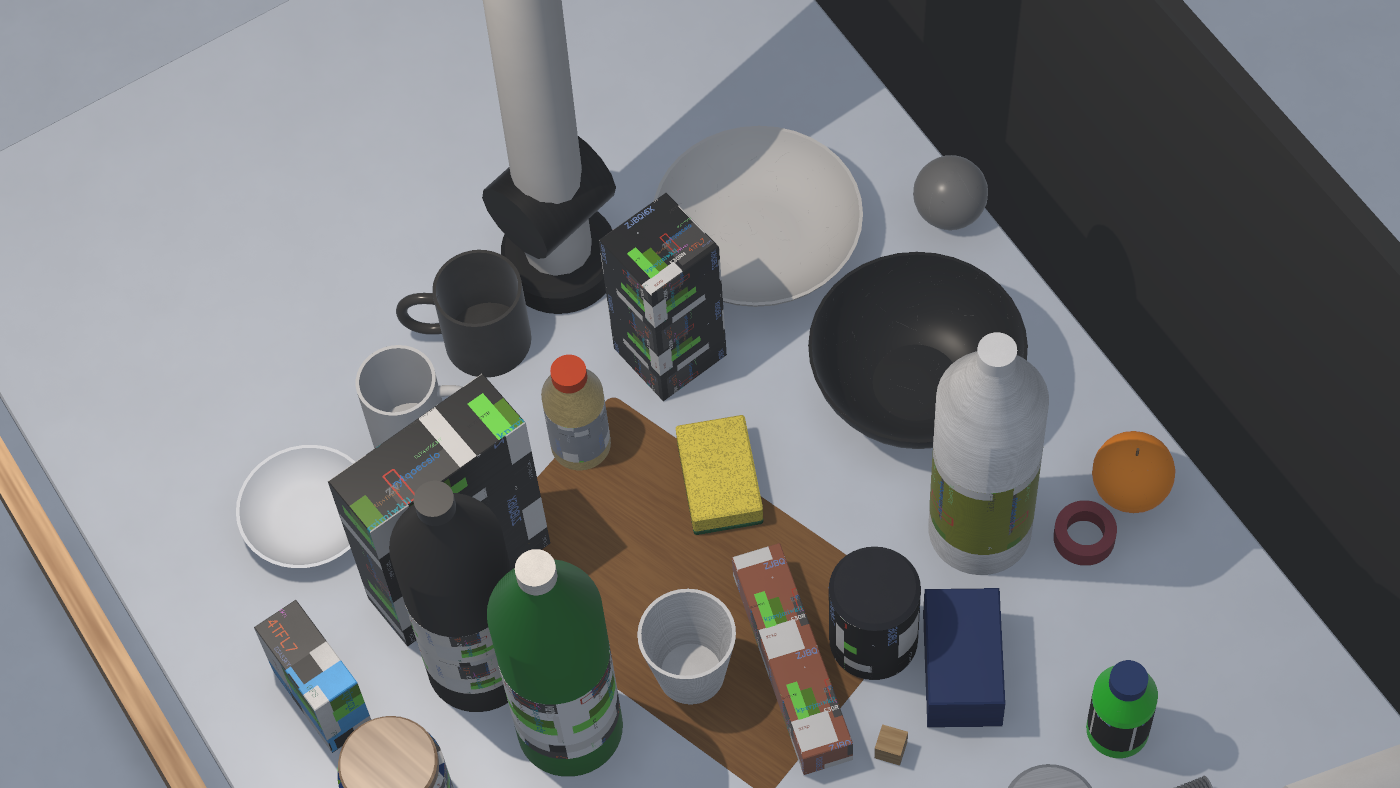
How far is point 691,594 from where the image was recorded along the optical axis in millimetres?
2367

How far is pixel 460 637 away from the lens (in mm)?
2276

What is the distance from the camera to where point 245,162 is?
8.797 ft

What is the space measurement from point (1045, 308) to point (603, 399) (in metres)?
0.414

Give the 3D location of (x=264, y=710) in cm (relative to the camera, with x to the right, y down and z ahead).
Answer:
(-36.3, 26.4, 242.0)

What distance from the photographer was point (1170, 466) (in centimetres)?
243.6

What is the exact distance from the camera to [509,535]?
2.416 meters

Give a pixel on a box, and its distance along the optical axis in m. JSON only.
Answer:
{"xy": [456, 456], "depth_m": 2.274}

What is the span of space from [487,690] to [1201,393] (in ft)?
2.770

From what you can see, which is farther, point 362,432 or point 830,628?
point 362,432

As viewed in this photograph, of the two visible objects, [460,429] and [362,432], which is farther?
[362,432]

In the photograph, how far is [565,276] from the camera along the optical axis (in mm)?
2567

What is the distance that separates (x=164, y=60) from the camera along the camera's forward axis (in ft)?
11.851

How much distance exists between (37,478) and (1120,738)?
150.4 cm

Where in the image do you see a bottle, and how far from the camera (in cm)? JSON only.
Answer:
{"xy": [556, 664], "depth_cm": 217.8}

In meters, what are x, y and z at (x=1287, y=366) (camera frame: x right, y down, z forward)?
(0.531, -0.025, 2.626)

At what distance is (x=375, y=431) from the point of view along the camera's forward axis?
2474 mm

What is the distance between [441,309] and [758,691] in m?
0.427
